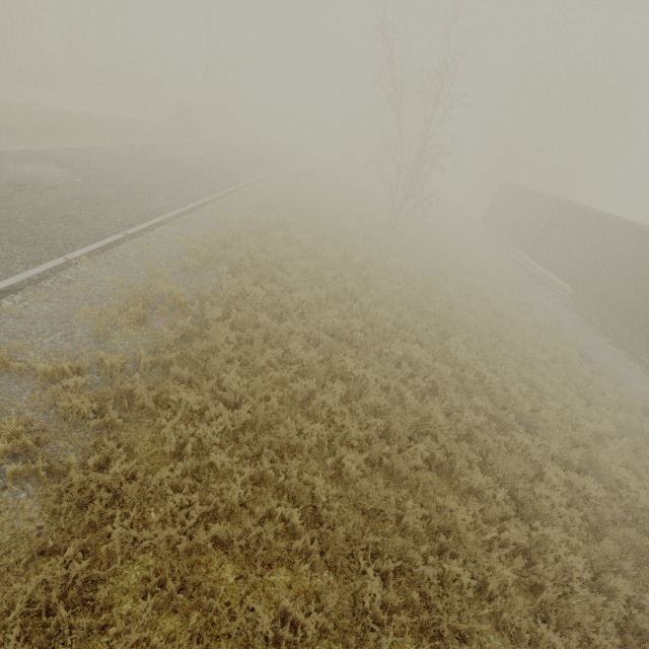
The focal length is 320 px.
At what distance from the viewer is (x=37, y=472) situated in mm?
4352

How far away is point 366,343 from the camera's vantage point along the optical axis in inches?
360

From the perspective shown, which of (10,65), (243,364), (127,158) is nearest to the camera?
(243,364)

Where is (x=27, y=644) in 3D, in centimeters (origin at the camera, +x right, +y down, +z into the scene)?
(-300, 324, 328)

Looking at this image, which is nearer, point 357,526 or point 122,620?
point 122,620

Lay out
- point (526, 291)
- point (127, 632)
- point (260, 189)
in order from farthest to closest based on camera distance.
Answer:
point (260, 189) > point (526, 291) > point (127, 632)

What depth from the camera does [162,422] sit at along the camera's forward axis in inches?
204

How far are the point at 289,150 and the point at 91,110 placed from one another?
71.9 feet

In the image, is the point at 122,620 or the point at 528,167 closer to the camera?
the point at 122,620

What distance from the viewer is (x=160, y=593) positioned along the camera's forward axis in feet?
12.0

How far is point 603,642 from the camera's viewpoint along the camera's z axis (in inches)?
177

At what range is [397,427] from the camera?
6672 mm

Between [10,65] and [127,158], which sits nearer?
[127,158]

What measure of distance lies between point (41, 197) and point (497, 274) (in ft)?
73.8

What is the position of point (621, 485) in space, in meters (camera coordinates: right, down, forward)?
(7.14, 3.87, 7.81)

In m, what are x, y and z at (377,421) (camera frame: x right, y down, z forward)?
(1.14, 2.08, 6.95)

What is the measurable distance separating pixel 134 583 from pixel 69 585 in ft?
2.16

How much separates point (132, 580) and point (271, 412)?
2.94m

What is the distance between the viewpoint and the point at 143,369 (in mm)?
6398

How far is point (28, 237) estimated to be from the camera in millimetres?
8391

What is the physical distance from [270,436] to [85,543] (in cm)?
270
